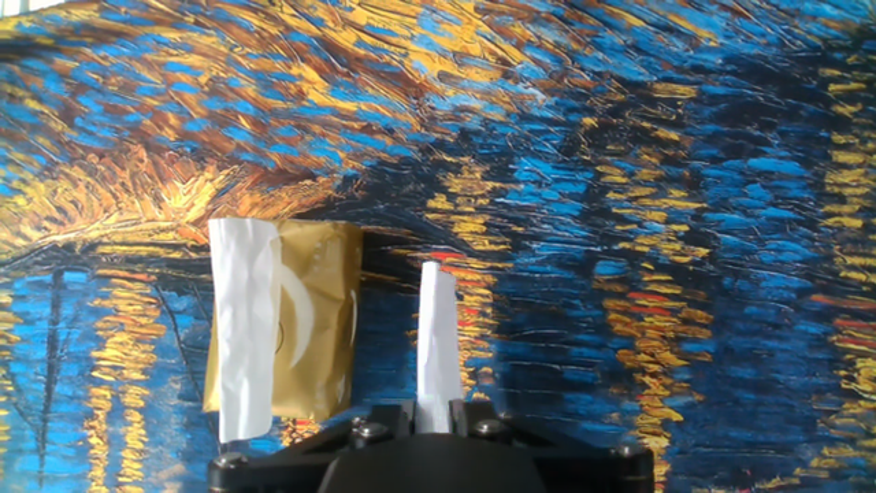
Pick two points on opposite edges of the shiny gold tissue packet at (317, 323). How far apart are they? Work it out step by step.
True size ≈ 12.8 cm
Opposite edges: (317, 222), (317, 419)
Apparent size = 419 - 222 = 197 px
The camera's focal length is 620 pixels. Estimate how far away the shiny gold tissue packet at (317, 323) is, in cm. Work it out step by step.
Depth = focal length × true size / apparent size = 620 × 12.8 / 197 = 40.3 cm
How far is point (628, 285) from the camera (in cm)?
43.7
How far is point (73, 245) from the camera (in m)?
0.48
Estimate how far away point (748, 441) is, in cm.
41.9
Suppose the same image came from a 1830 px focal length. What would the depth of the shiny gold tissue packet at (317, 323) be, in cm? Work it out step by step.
Depth = focal length × true size / apparent size = 1830 × 12.8 / 197 = 118.9 cm
